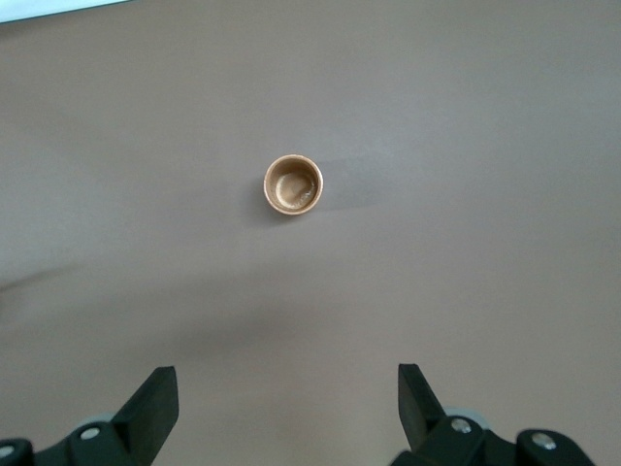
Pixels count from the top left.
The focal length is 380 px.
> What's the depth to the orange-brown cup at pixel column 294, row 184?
~60.4cm
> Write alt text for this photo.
A small brown cup-like object on a plain grey surface, seen from above between and beyond two black gripper fingers.
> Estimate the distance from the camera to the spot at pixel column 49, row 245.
~63.3cm
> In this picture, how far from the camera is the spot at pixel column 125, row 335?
~64.7cm
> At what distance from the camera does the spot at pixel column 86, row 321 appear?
~64.5cm
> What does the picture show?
A small, round, tan-brown cup-like container sits on a plain greyish surface, with two black gripper fingers at the bottom edge.
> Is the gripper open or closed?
The gripper is open.
